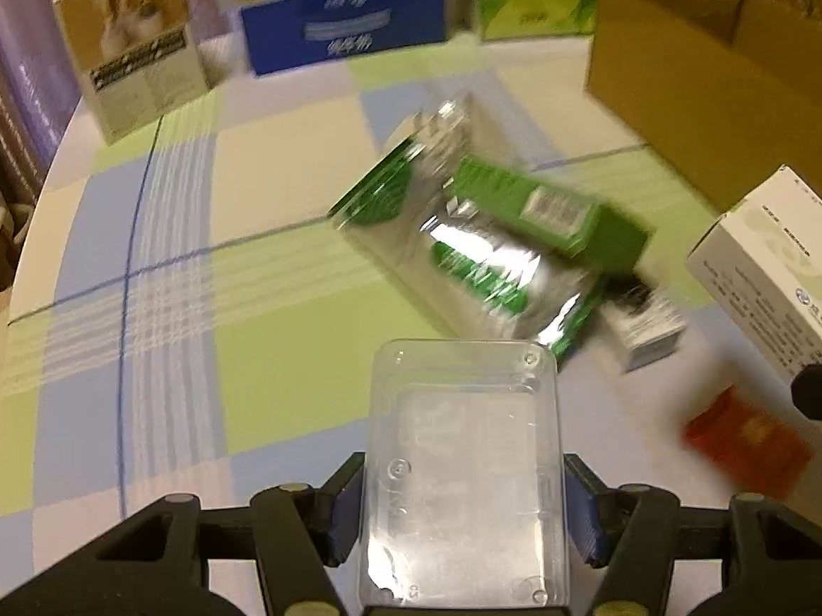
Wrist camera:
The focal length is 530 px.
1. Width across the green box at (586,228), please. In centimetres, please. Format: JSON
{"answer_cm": 3.1}
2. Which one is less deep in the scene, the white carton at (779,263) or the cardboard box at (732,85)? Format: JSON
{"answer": "white carton"}
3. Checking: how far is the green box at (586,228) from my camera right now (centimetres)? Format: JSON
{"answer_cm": 24.9}
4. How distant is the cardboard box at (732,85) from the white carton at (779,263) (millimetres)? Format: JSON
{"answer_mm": 224}
